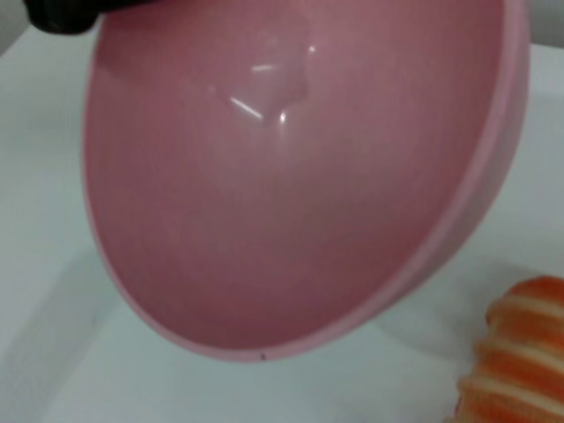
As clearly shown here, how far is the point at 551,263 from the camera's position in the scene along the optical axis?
25.5cm

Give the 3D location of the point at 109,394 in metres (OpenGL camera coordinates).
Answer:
(-0.103, -0.105, -0.310)

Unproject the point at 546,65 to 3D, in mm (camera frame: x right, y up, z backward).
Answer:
(150, 85, -312)

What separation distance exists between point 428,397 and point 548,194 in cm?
11.9

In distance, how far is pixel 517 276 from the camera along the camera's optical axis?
0.257 metres

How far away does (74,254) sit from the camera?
383 mm

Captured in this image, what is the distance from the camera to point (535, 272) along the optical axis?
25.5 cm

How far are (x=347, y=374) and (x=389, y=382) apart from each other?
2.1 cm

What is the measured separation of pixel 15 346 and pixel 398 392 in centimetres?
25.6

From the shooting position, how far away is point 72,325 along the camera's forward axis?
34.8 centimetres

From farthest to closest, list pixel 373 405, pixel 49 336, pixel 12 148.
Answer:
pixel 12 148
pixel 49 336
pixel 373 405

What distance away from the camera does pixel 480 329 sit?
0.823 feet

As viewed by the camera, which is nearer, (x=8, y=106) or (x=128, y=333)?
(x=128, y=333)

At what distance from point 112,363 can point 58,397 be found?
39 mm

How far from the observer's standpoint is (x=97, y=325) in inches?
13.40

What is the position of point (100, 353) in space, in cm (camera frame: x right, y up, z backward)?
(-11.4, -8.6, -32.8)

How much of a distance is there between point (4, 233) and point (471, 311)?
1.163 feet

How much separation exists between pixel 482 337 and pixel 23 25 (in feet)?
1.947

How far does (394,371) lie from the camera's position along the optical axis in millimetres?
256

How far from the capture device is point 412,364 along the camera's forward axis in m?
0.254

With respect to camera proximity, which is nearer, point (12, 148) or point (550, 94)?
point (550, 94)

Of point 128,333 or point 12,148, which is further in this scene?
point 12,148

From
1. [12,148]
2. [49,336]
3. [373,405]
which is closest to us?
[373,405]
